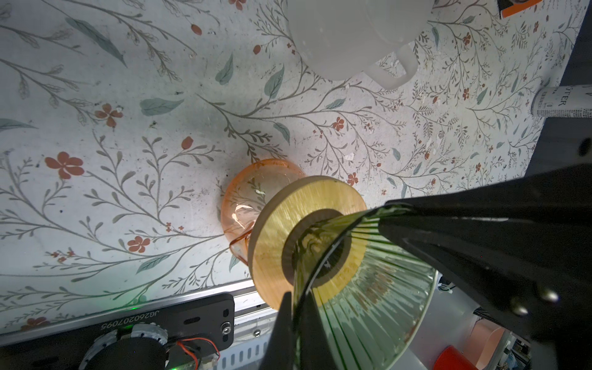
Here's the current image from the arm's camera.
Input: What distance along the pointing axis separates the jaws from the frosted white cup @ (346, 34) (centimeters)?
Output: 12.1
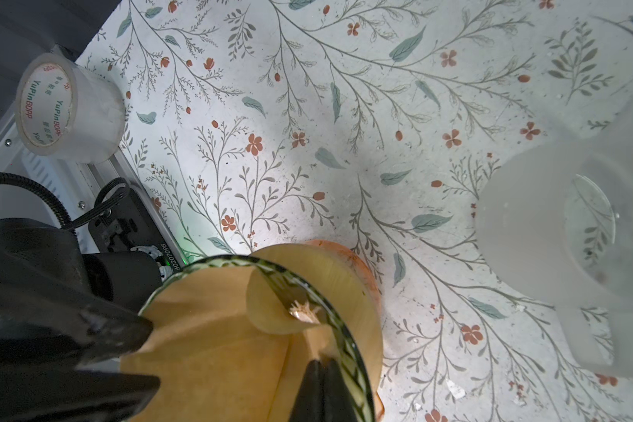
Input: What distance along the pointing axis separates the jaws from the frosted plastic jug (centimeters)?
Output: 10.7
